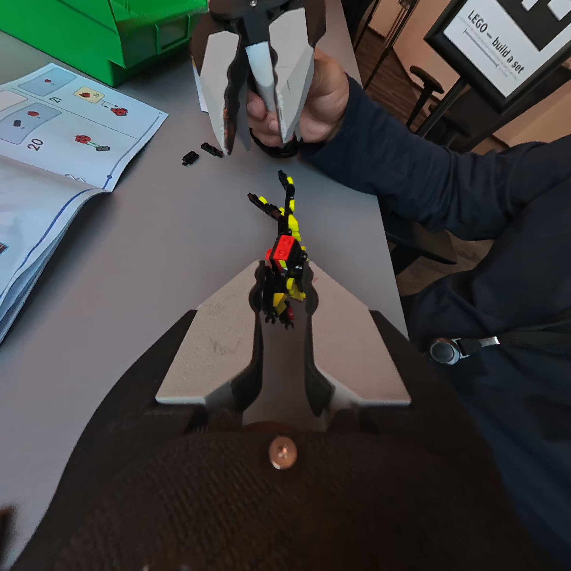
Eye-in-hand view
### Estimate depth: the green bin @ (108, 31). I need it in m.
0.200 meters.

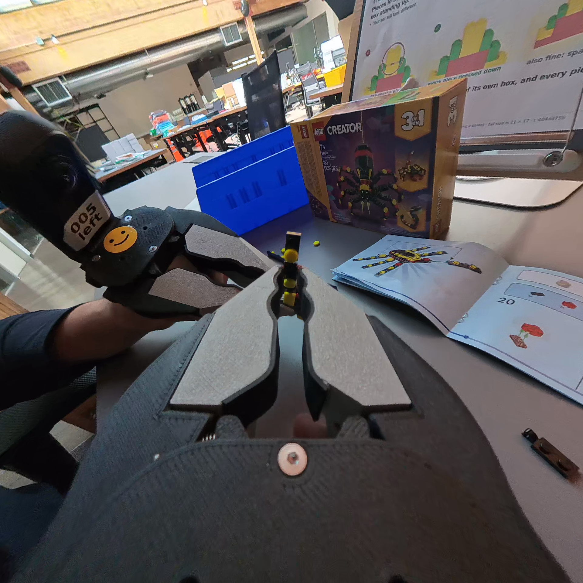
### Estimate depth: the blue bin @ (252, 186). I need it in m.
0.399 meters.

